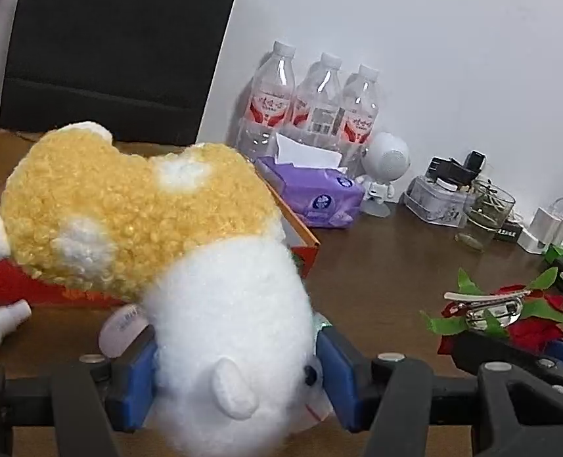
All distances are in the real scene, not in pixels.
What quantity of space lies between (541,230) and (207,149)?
92.5 cm

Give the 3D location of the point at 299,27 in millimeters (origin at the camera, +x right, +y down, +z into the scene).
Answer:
(31, -303, 701)

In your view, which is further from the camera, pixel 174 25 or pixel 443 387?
pixel 174 25

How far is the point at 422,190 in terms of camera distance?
88.3cm

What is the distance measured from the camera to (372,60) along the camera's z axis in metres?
0.765

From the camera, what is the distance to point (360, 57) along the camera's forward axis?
0.755 m

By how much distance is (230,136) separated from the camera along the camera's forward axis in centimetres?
76.3

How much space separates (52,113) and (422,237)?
0.595 m

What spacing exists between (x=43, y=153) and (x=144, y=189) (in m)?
0.038

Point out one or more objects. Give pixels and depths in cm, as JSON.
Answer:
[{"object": "plush toy", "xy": [175, 255], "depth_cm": 14.7}]

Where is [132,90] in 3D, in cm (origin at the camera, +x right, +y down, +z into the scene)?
(-17.9, -16.7, 55.8)

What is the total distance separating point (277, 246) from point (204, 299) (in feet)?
0.112

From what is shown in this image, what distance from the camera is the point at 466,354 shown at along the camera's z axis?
0.203 meters

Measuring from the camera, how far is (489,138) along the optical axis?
2.991 ft

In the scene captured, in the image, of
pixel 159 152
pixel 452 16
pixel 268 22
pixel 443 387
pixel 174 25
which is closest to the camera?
pixel 443 387

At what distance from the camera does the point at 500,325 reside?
20.0 cm

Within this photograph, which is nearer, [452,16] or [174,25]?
[174,25]

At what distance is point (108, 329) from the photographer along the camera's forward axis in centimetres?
33.0
